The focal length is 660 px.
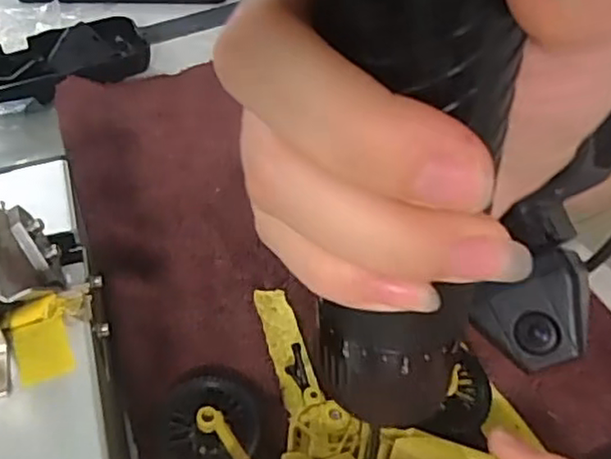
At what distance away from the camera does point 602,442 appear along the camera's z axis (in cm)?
26.0

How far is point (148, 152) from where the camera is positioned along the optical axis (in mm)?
349

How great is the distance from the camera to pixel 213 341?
0.270m

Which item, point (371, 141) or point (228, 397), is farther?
point (228, 397)

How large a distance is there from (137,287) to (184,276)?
2.2cm

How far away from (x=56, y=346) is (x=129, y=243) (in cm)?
11.7

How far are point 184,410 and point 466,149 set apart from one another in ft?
0.561

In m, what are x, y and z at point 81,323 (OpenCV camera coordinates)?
(-0.067, 0.028, 0.194)

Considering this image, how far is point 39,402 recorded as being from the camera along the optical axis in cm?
17.7

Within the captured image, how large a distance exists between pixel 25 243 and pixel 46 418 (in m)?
0.056

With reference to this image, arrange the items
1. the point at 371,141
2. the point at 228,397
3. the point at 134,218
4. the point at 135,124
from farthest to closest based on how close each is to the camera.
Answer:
the point at 135,124 → the point at 134,218 → the point at 228,397 → the point at 371,141

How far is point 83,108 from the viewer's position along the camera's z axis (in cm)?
35.5

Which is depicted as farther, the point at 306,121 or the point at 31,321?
the point at 31,321

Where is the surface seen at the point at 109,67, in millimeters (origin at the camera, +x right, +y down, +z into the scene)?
(-121, -99, 384)

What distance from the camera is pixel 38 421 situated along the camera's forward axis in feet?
0.572

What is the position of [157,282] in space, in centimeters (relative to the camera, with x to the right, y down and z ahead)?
(-6.6, 2.3, 28.9)

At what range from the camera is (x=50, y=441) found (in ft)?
0.562

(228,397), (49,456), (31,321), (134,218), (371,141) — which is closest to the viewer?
(371,141)

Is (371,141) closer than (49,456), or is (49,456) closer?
(371,141)

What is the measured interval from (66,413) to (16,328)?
0.106 ft

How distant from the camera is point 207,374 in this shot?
254 millimetres

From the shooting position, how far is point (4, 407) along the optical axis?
17.6cm

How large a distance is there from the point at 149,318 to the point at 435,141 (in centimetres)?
19.6
